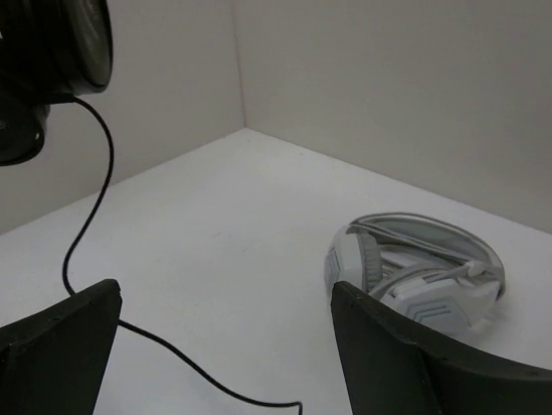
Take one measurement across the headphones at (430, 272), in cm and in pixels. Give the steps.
True size ≈ 18.0 cm
Opposite edges: (334, 238), (498, 297)
Size in the image = √((498 - 334)² + (297 - 238)²) = 174 px
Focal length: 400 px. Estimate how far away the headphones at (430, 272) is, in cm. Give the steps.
Distance = focal length · true size / size in the image = 400 · 18.0 / 174 = 41.4 cm
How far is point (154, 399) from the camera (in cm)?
41.6
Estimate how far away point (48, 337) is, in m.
0.10
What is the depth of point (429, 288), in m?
0.37
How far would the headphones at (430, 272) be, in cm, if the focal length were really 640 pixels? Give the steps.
Distance = focal length · true size / size in the image = 640 · 18.0 / 174 = 66.2 cm
